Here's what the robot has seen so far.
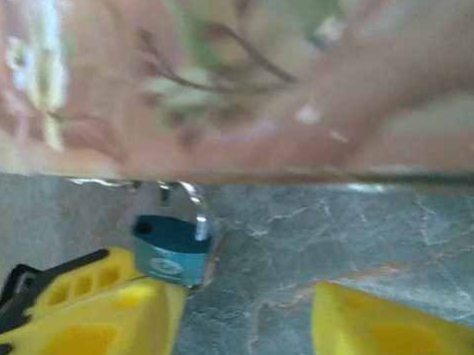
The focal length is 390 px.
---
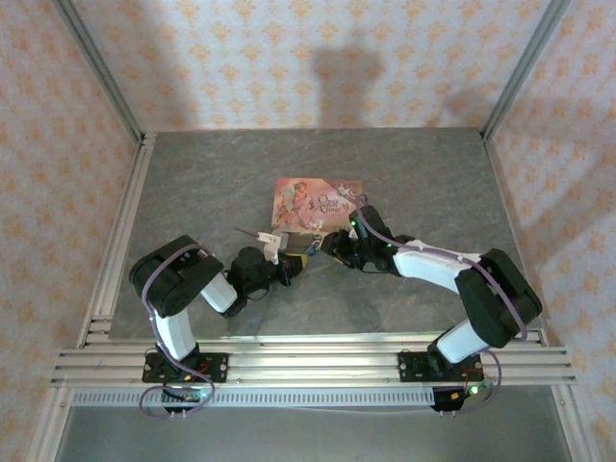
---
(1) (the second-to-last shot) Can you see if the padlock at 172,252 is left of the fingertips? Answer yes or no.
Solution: yes
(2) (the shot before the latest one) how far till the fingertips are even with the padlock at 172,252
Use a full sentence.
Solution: Moving straight along its axis, the tool tip reaches the level of the padlock at 172,252 after 0.032 m.
